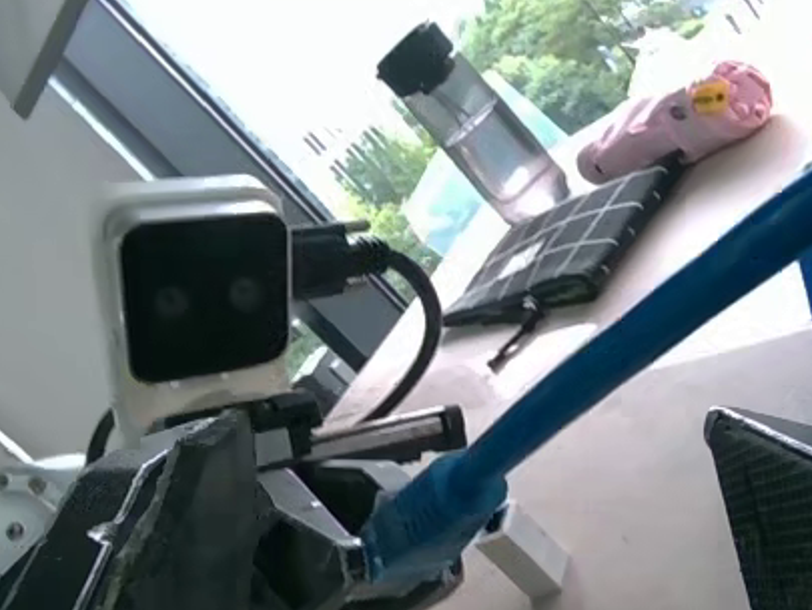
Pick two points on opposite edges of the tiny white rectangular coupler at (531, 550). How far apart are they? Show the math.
Real size ~ 2.3 cm
Edge pixels: (508, 576), (547, 533)
Size in pixels = sqrt((547 - 508)**2 + (576 - 533)**2) = 58 px
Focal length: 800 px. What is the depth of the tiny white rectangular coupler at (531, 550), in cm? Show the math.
Distance = focal length * real size / size in pixels = 800 * 2.3 / 58 = 31.7 cm
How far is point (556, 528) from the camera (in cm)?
34.3
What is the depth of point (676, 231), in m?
0.490
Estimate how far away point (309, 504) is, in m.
0.168
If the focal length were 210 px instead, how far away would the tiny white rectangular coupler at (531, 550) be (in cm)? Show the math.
Distance = focal length * real size / size in pixels = 210 * 2.3 / 58 = 8.3 cm
